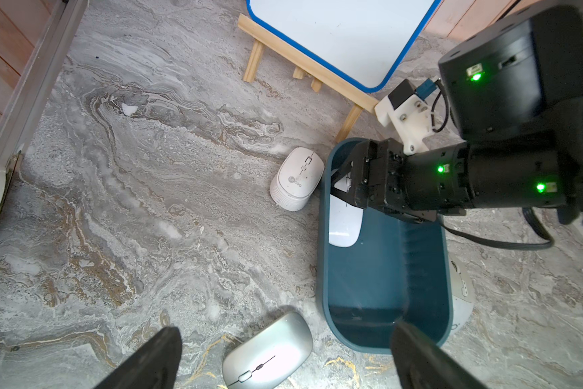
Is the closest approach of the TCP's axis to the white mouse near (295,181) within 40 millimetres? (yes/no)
yes
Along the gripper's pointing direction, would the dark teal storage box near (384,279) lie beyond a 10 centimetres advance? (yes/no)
yes
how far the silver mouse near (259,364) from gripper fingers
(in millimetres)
202
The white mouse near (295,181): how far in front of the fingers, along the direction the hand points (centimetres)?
22.3
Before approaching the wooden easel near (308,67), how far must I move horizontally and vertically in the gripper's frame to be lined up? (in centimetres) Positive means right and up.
[+2.7, +10.4]
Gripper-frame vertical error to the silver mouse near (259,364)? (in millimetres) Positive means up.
-179
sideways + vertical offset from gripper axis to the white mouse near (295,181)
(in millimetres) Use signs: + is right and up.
[+11, -26]
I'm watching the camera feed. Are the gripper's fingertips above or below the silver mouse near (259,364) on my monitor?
above
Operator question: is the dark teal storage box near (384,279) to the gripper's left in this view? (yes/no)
no
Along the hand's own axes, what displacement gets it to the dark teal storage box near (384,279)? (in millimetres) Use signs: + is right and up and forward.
[+139, -148, +179]
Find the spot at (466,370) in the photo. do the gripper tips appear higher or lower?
higher
